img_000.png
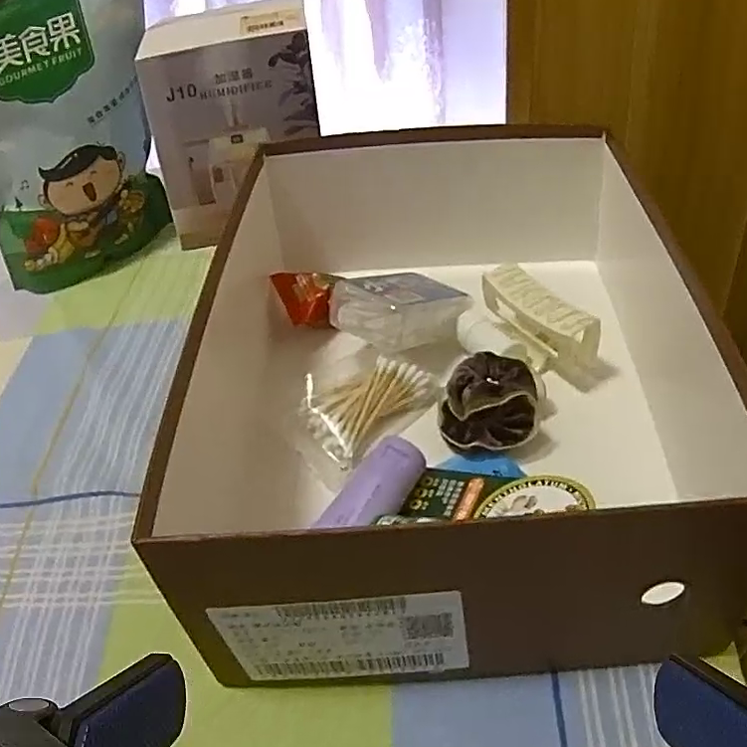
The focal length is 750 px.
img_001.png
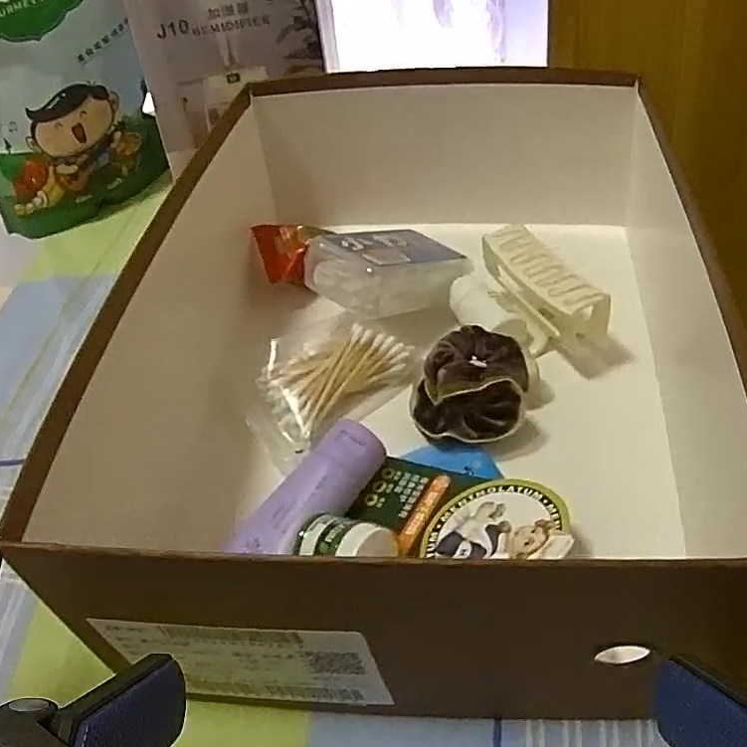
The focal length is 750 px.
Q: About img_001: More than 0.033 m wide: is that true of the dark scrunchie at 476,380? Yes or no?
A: Yes.
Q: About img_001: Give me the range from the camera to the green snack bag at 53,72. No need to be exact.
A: Close to 0.43 m.
